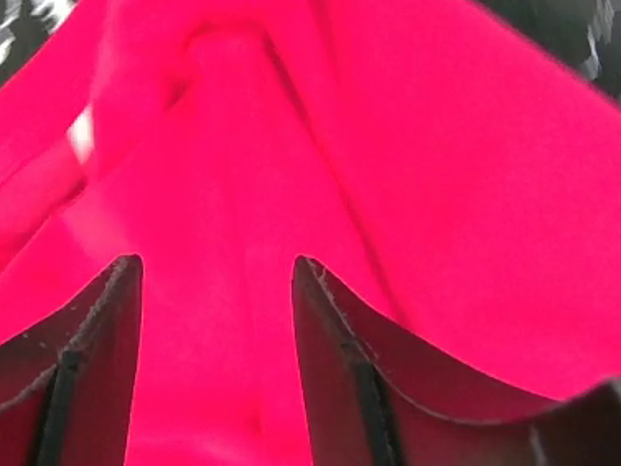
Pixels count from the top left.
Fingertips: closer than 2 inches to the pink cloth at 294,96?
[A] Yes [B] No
B
